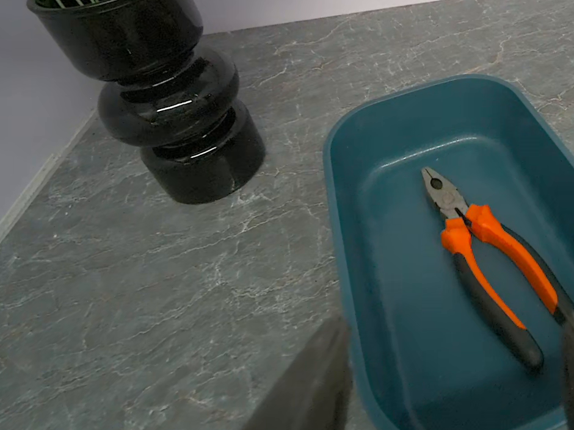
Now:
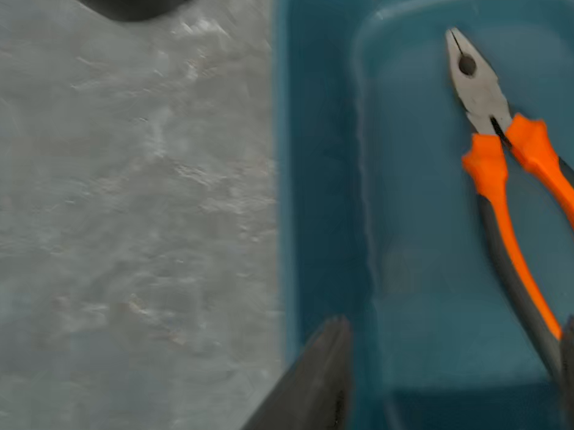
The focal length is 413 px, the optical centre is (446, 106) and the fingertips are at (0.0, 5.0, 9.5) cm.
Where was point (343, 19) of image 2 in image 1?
[355, 175]
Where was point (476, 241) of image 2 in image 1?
[455, 284]
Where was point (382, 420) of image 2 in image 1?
out of view
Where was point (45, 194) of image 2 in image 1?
[119, 331]
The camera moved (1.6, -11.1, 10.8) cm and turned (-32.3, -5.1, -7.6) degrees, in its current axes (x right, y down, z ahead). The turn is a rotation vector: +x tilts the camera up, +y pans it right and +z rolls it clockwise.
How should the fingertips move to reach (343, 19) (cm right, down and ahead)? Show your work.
Same point in image 1: (355, 175)
Lens distortion: small, but non-square pixels can throw off triangulation
Depth by eye ≈ 22.9 cm
Right of the camera ≈ -5.7 cm
Down from the camera ≈ -4.6 cm
Offset = (right, down, depth) - fingertips = (-5.7, -4.6, 22.9) - (0.0, 5.0, 9.5) = (-5.7, -9.6, 13.4) cm
Between the fingers? no
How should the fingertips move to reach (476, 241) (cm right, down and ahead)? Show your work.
Same point in image 1: (455, 284)
Lens distortion: small
With the camera's turn undone = (455, 284) rotated by (32.3, 5.1, 7.6) degrees = (484, 44)
Parallax in y = 44 - 241 = -197 px
Pixels from centre = 44 - 106 = -62 px
Depth = (focal length · move down - pixels from centre · move ahead) / parallax = (413 · (-11.1) - (-62) · 10.8) / (-197) = (-4584.3 - (-669.6)) / (-197) = -3914.7 / (-197) = 19.9 cm
Right of the camera ≈ 1.4 cm
Down from the camera ≈ 6.1 cm
Offset = (right, down, depth) - fingertips = (1.4, 6.1, 19.9) - (0.0, 5.0, 9.5) = (1.4, 1.1, 10.4) cm
Between the fingers? no
